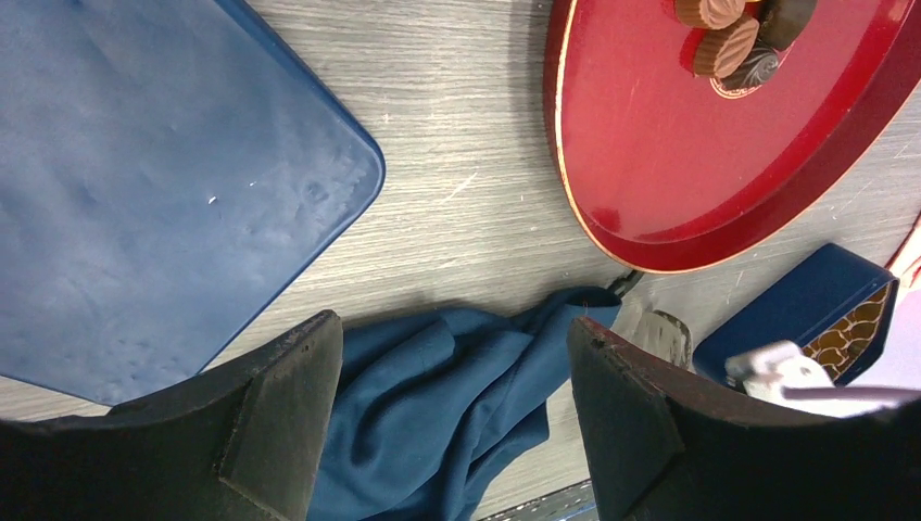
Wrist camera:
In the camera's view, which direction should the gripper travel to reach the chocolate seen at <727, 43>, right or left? right
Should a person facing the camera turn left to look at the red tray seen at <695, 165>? yes
